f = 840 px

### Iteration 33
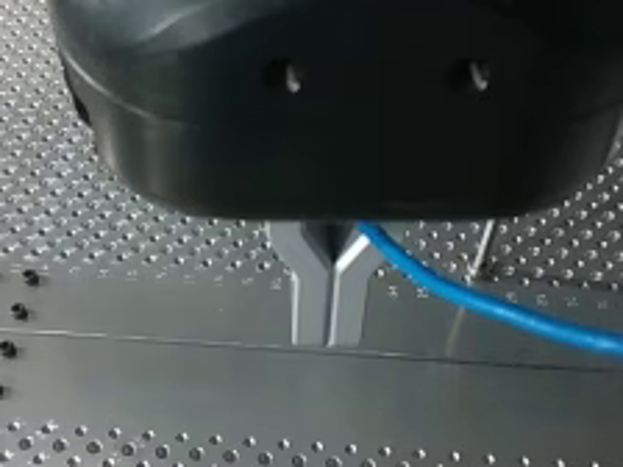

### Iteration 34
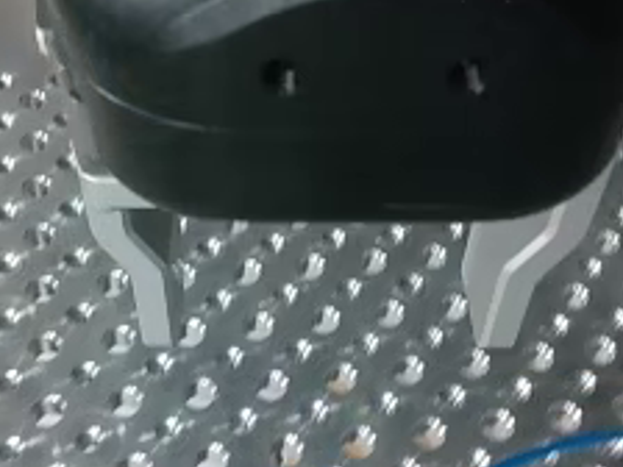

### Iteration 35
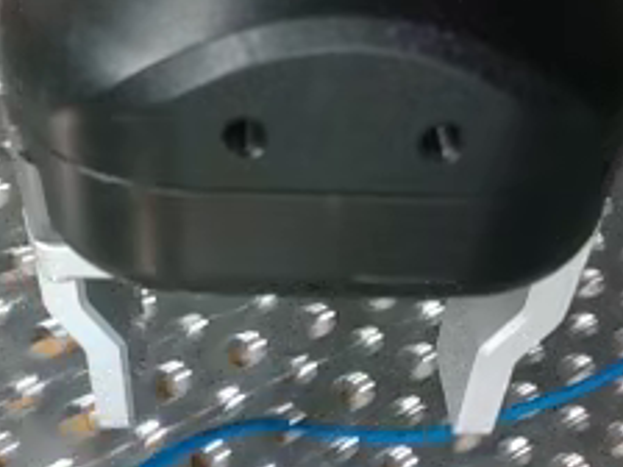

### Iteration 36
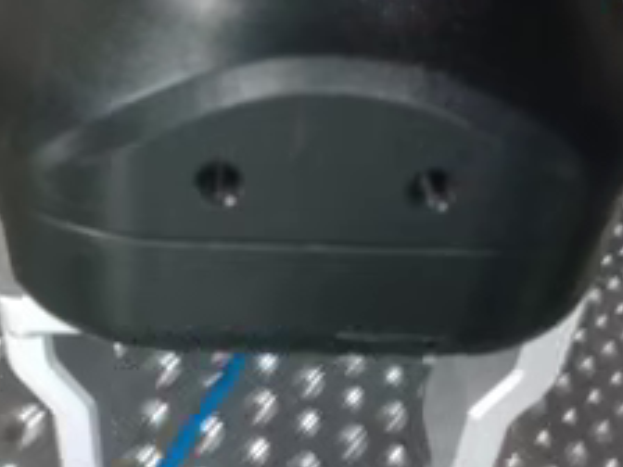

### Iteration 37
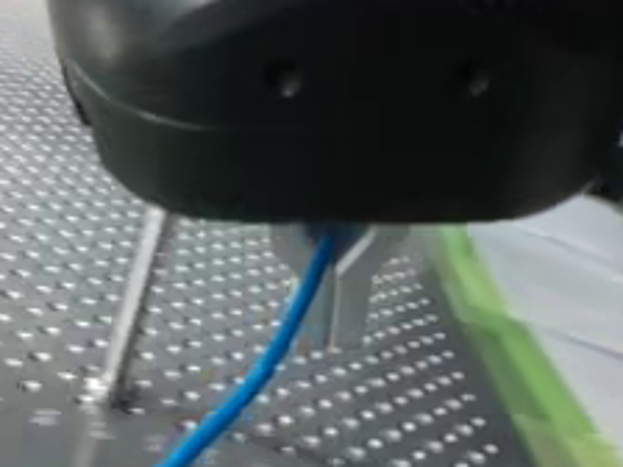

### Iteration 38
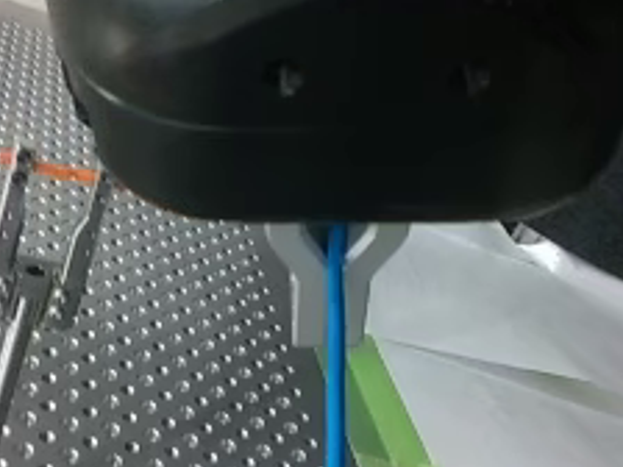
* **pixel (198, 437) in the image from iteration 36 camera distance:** 0.191 metres
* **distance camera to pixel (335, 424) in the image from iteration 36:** 0.212 metres
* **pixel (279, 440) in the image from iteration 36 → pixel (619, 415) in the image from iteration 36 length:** 0.120 metres
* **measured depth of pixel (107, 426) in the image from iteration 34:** 0.216 metres
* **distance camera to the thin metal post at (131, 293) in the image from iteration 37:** 0.298 metres
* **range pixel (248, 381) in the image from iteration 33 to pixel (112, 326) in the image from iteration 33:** 0.099 metres
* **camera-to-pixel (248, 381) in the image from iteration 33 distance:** 0.519 metres
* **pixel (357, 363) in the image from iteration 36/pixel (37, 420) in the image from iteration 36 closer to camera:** pixel (37, 420) in the image from iteration 36
